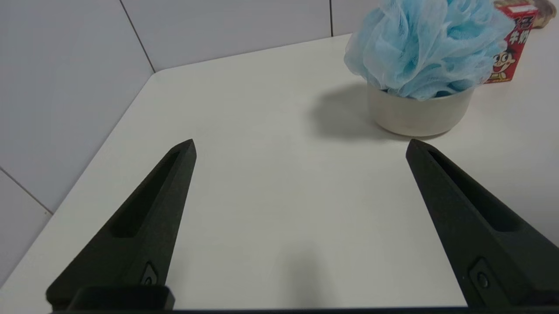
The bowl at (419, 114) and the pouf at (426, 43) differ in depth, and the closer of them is the pouf.
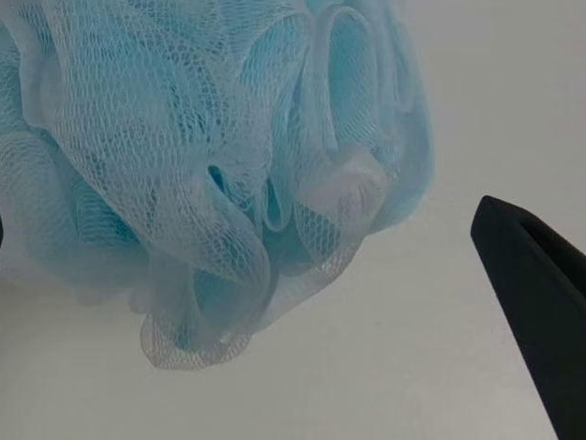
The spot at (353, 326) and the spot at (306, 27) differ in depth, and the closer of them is the spot at (306, 27).
